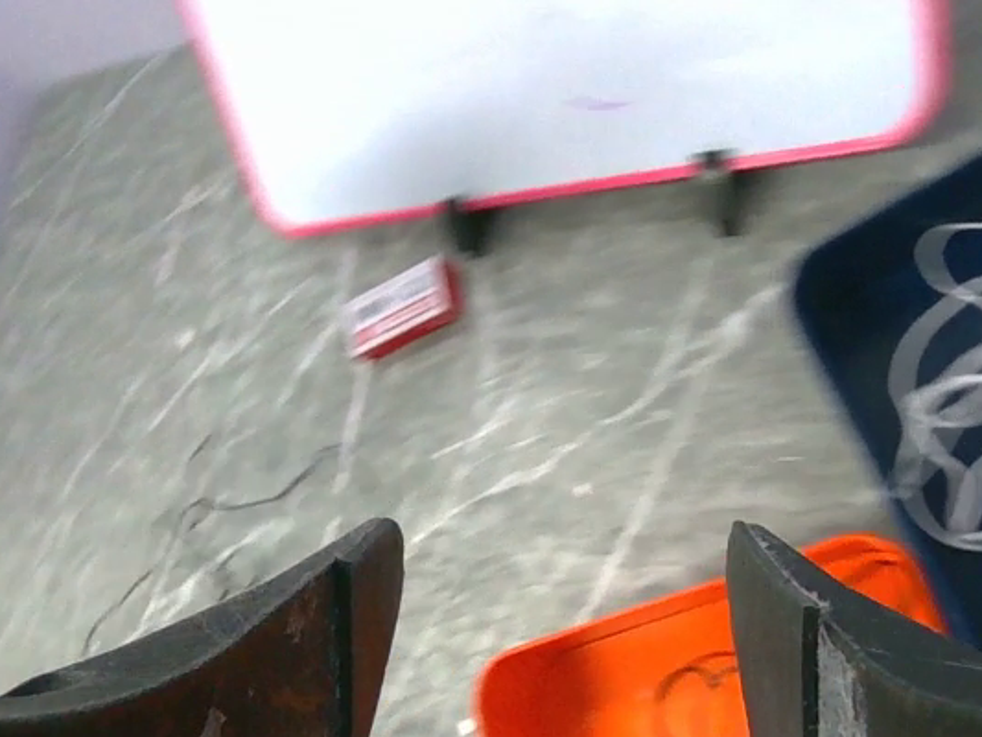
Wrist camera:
right or left: the whiteboard at 398,102 position relative to gripper in the photo? left
If we drive the gripper forward 17 cm, do the fingertips stop short of the point where they'd be even with the whiteboard at 398,102? (Y/N) Y
